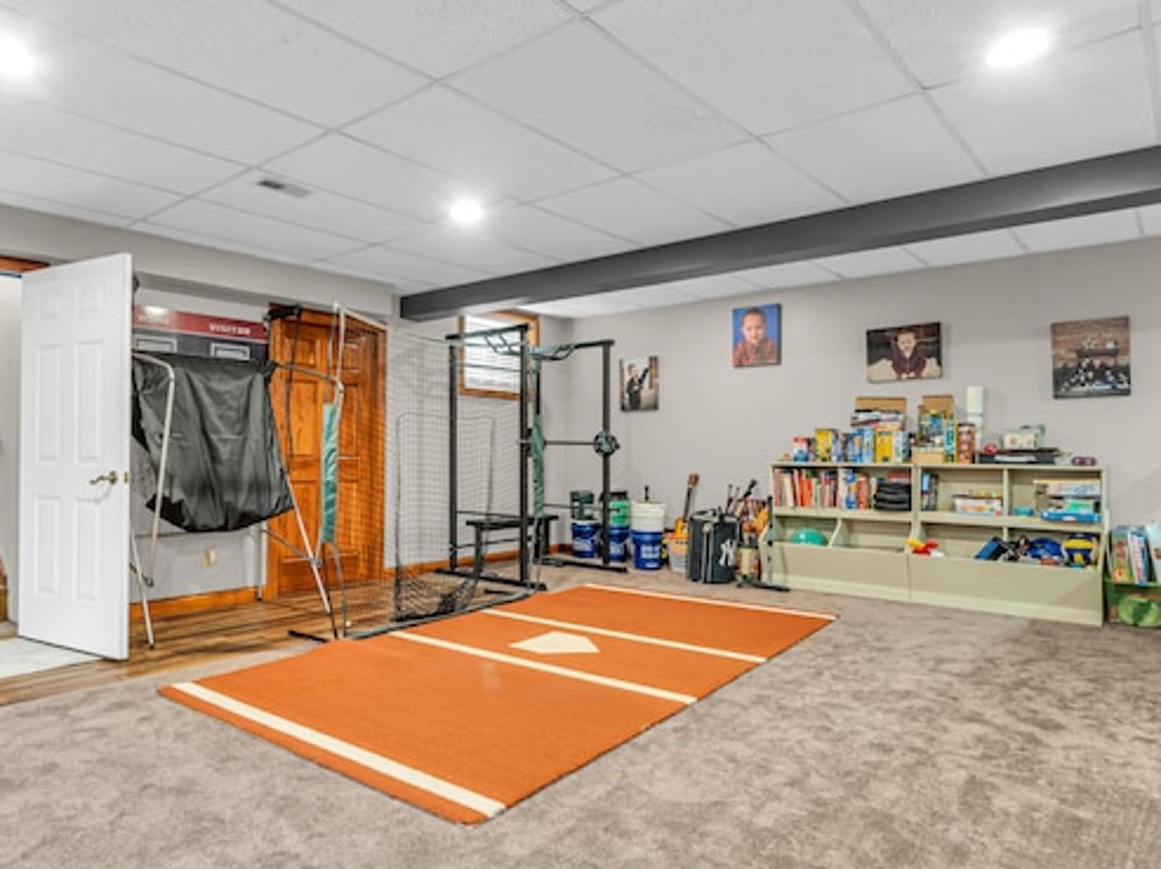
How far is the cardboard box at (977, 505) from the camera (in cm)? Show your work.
Opposite edges: (952, 503), (1002, 506)
Real span ~ 34.2 cm
Apparent span = sqrt((1002 - 952)**2 + (506 - 503)**2) = 50 px
Focal length ~ 770 px
Depth = focal length * real span / apparent span = 770 * 34.2 / 50 = 526.7 cm
